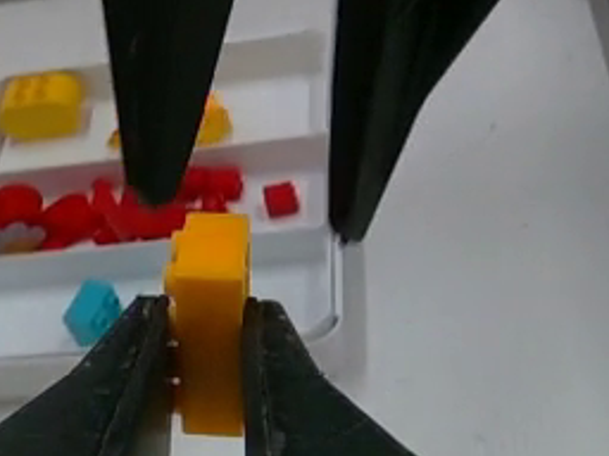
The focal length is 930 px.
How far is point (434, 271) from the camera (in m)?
0.58
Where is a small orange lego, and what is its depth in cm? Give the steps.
Position in the image: (210, 250)
Opposite edges: (206, 214), (206, 433)
Size in pixels = 433 - 214 = 219 px
True size ≈ 3.3 cm
Depth = focal length × true size / size in pixels = 930 × 3.3 / 219 = 14.0 cm
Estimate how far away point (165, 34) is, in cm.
15.4
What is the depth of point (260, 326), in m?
0.13
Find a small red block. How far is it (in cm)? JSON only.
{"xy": [284, 203], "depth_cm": 61.6}
